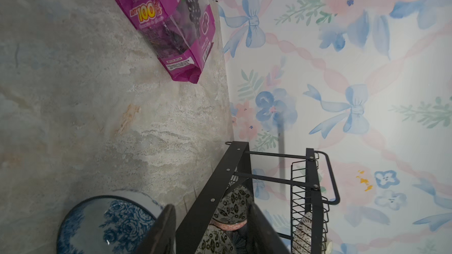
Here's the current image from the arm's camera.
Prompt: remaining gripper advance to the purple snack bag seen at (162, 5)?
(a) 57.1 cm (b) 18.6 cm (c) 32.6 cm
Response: (b)

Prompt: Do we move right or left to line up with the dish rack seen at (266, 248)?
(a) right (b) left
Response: (a)

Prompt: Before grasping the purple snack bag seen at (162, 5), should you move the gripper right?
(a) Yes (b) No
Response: (b)

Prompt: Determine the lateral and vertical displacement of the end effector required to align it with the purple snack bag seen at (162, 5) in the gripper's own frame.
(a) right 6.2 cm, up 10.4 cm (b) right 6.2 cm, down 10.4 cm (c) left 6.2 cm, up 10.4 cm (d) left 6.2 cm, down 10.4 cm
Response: (c)

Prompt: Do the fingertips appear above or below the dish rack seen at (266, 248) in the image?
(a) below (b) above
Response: (b)

